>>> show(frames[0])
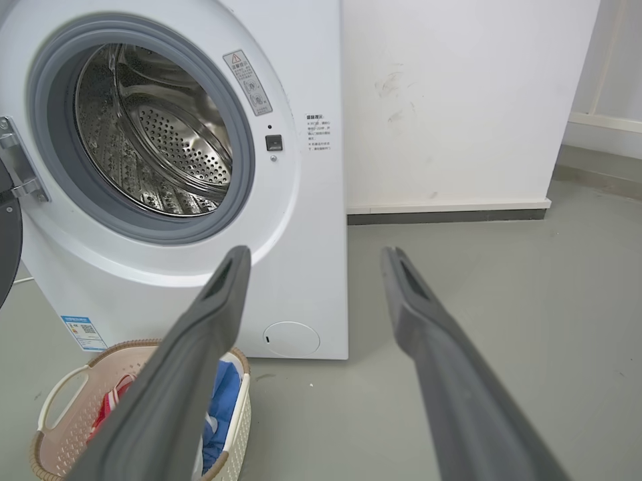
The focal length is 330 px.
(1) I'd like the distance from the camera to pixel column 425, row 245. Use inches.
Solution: About 41.8 inches.
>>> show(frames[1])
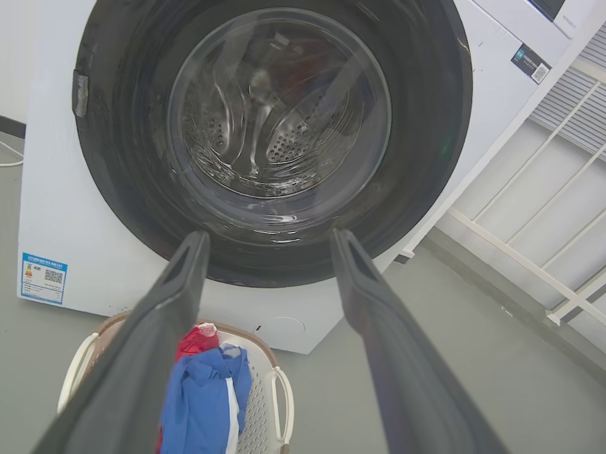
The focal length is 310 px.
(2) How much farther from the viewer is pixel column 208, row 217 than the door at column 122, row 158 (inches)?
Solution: About 3.7 inches.
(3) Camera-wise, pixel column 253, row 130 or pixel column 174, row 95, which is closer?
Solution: Pixel column 174, row 95.
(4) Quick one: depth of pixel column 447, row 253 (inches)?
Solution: About 70.9 inches.
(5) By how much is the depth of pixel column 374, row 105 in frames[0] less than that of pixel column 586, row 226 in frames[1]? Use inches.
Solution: 29.5 inches.
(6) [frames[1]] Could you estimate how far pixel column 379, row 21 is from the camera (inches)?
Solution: About 13.5 inches.
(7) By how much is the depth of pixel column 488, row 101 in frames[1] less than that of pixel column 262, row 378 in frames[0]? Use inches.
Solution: 10.0 inches.
